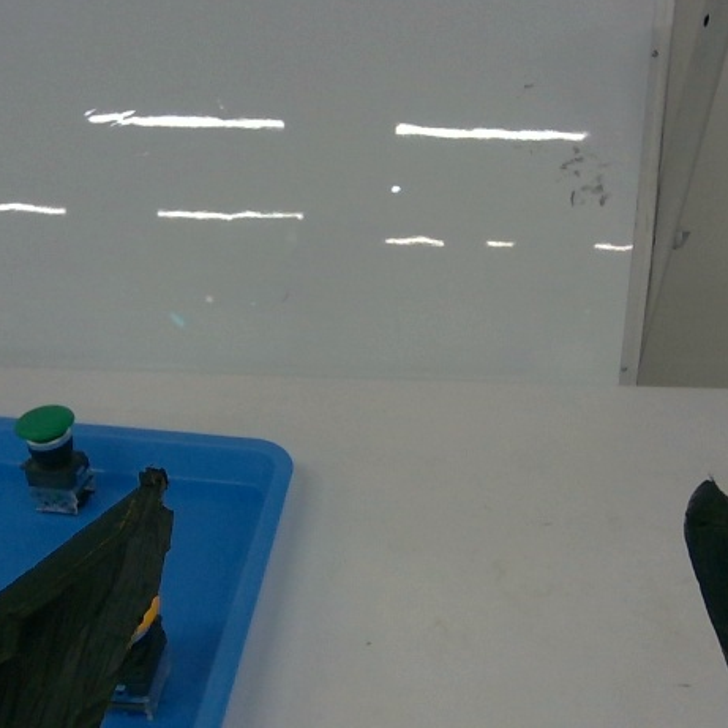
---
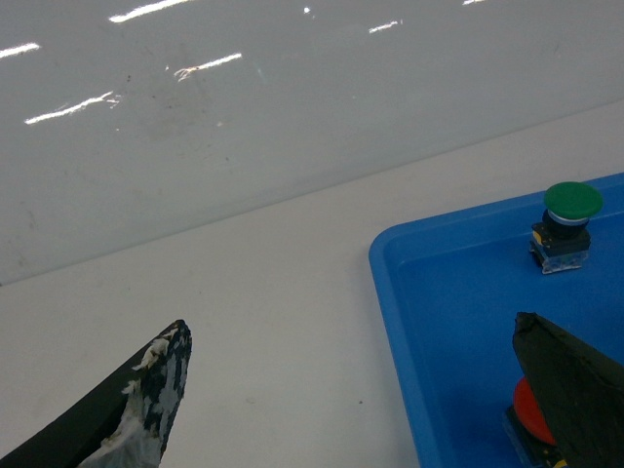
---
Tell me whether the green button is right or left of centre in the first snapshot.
Left.
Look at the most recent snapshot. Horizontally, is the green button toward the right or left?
Right.
